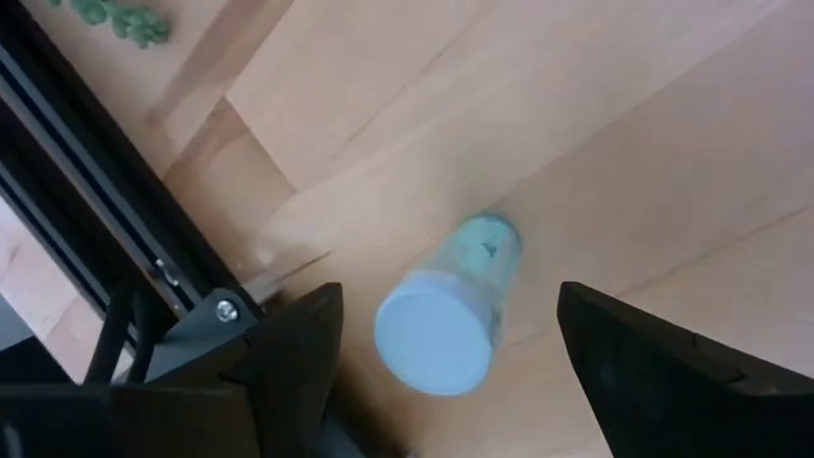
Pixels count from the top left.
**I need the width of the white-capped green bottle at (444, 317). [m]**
0.023 meters

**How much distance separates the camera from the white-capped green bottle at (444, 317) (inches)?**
3.2 inches

